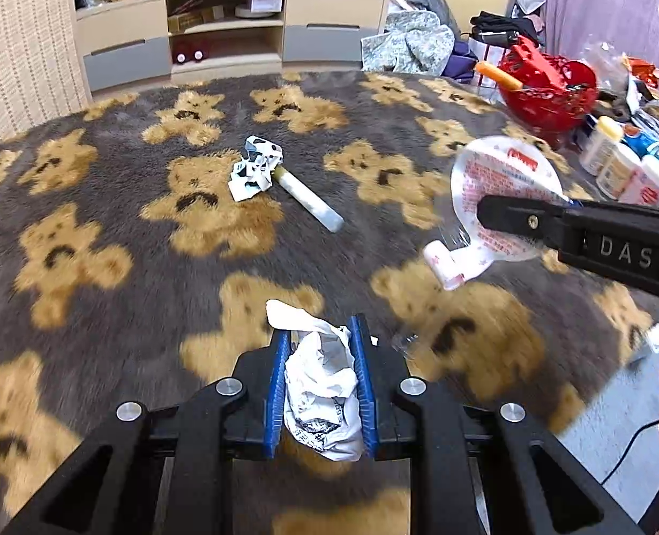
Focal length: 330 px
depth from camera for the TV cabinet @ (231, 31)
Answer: The TV cabinet @ (231, 31) sits about 116.7 cm away.
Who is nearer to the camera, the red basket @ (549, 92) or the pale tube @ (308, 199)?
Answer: The pale tube is closest.
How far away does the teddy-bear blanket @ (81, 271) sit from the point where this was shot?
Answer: The depth is 19.9 cm.
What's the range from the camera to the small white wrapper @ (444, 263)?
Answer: I'd say 14.5 cm.
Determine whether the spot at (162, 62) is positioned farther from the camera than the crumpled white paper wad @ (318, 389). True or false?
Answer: True
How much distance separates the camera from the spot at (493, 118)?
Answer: About 43.9 cm from the camera.
